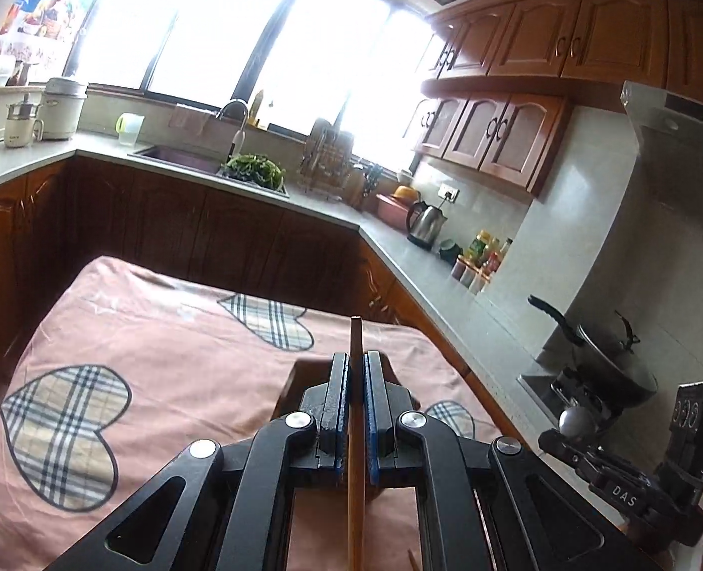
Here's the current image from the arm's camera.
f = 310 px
Prompt: Checking: how far is the point at (306, 107) from the point at (192, 369), in feet?
Response: approx. 6.2 feet

Prompt: Which is more close to camera, the point at (192, 369) or the point at (126, 213)?
Response: the point at (192, 369)

Prompt: Please determine how far apart the point at (363, 213) and the point at (333, 195) are. (Unit: feet)
Response: approx. 0.7 feet

